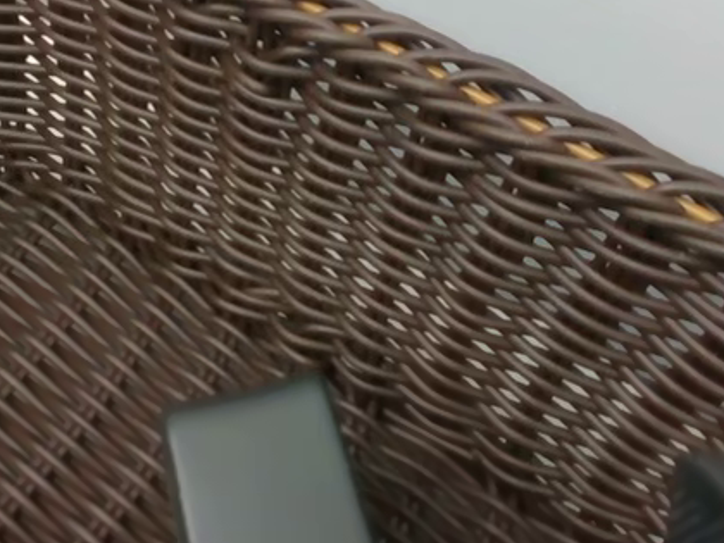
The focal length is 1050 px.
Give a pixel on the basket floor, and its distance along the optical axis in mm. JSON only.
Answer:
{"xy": [81, 366], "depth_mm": 285}

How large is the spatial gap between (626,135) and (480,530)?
117mm

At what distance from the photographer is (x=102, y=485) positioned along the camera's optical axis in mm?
268

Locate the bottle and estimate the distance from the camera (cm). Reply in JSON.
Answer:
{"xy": [280, 538], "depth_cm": 19.7}

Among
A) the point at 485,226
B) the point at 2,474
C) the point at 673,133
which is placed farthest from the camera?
the point at 673,133

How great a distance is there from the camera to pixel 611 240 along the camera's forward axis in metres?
0.224

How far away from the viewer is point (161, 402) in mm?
282

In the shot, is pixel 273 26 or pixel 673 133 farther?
pixel 673 133

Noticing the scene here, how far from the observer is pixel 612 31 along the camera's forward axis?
357 millimetres

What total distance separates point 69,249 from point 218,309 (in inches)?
1.89

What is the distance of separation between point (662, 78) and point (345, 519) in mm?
210

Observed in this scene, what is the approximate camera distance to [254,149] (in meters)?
0.258

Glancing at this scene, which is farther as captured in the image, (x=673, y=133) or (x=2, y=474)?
(x=673, y=133)

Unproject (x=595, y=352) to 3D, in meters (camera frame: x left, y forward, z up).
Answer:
(-0.053, 0.244, -0.018)

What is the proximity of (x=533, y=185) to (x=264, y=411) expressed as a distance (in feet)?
0.235

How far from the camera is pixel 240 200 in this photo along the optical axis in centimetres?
27.3

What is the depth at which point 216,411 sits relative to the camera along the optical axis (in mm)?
210

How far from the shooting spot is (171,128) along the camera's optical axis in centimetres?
26.7

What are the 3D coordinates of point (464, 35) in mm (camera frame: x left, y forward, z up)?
(-34, 348, 78)
